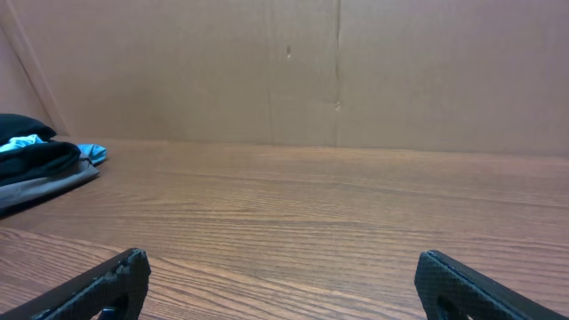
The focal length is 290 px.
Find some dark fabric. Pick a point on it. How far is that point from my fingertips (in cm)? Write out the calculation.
Where the fingertips would meet: at (281, 264), depth ≈ 9.5 cm
Dark fabric: at (40, 160), depth ≈ 51.9 cm
Forward = object depth − fingertip depth = 51.9 − 9.5 = 42.4 cm
Right of the fingertips ≈ -43.9 cm
Down from the fingertips ≈ -3.2 cm
Total distance = √(forward² + right² + down²) = √(42.4² + (-43.9)² + (-3.2)²) = 61.1 cm
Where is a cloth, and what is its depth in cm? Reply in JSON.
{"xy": [28, 190], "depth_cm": 49.9}
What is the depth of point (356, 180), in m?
0.502
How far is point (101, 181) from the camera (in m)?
0.583
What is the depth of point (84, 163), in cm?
58.0
